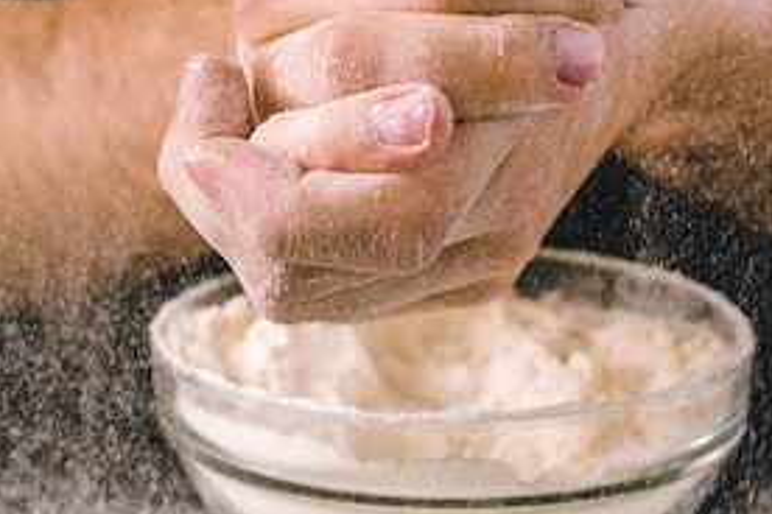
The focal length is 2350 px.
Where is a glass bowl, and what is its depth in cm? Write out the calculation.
Pixel: (460, 465)
Edges: (191, 481), (739, 437)
Apparent size = √((739 − 191)² + (481 − 437)²) = 550 px
Actual size ≈ 13.0 cm
Depth = focal length × actual size ÷ apparent size = 2350 × 13.0 ÷ 550 = 55.5 cm
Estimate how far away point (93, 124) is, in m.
0.77
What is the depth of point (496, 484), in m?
0.54
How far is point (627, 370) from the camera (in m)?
0.62
